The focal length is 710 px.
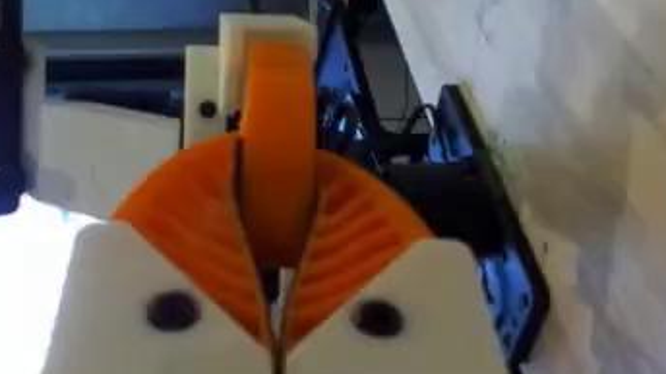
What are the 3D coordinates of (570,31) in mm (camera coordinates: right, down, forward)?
(120, -80, 367)

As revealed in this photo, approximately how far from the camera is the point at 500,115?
463 mm

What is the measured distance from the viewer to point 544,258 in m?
0.412

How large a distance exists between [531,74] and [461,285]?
0.941ft

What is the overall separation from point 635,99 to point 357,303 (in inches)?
8.47

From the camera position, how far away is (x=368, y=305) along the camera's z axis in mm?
150

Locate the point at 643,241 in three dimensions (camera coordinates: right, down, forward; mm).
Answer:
(131, 22, 319)

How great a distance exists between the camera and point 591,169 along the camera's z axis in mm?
356

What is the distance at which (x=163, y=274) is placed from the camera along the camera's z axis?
6.04 inches

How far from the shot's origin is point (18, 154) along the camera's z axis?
0.350m

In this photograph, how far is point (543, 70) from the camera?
1.312ft

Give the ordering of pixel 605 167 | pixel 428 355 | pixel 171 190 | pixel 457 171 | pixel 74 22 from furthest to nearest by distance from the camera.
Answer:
pixel 74 22 > pixel 457 171 > pixel 605 167 > pixel 171 190 > pixel 428 355

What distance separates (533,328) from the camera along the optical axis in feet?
1.396

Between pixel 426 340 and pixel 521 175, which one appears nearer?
pixel 426 340

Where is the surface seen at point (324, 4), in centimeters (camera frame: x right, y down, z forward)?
(-2.2, -44.7, 170.5)

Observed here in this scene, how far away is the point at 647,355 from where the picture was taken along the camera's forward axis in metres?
0.322

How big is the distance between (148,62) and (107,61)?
213 mm

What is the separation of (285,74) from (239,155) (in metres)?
0.027

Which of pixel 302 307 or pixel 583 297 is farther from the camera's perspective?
pixel 583 297

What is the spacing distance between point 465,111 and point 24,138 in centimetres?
30.5

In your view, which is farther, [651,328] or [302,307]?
[651,328]

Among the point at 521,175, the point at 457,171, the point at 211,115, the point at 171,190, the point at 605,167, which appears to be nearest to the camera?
the point at 171,190

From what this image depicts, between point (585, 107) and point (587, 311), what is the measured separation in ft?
0.329
